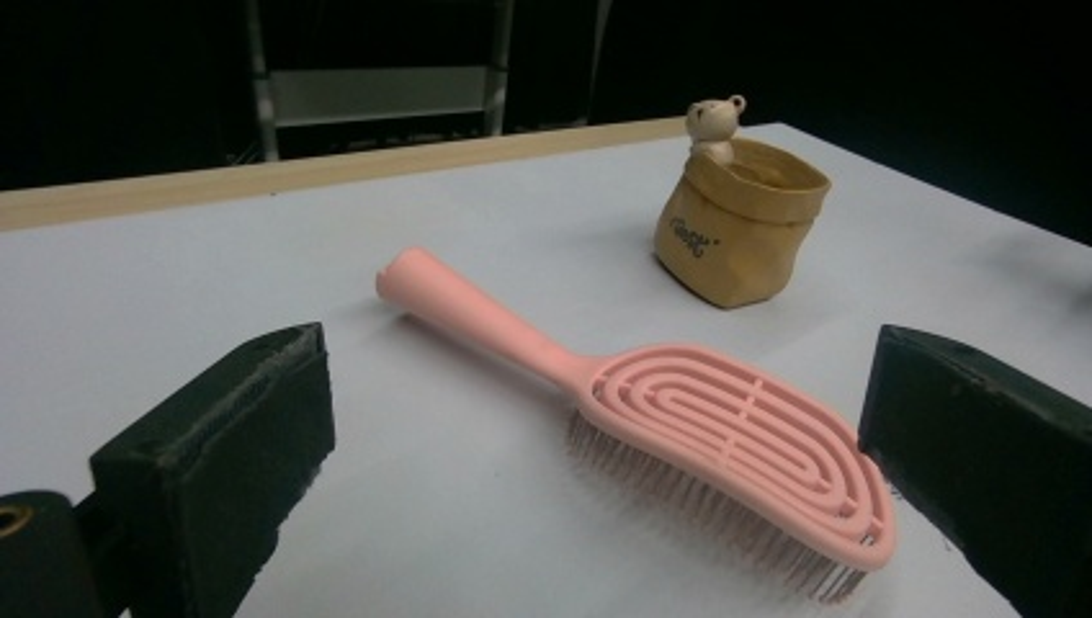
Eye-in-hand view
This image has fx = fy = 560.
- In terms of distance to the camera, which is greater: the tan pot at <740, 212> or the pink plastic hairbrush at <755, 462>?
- It's the tan pot.
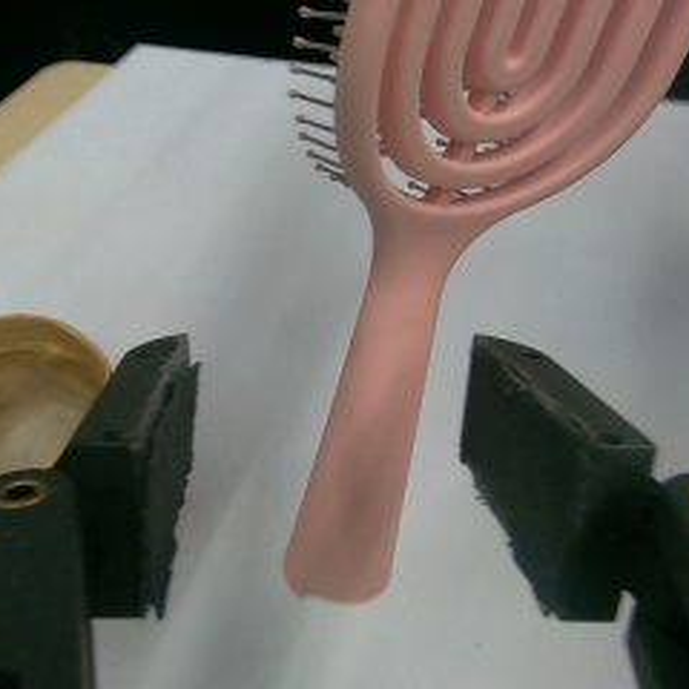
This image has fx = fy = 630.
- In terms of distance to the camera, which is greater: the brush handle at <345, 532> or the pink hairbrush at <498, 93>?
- It's the brush handle.
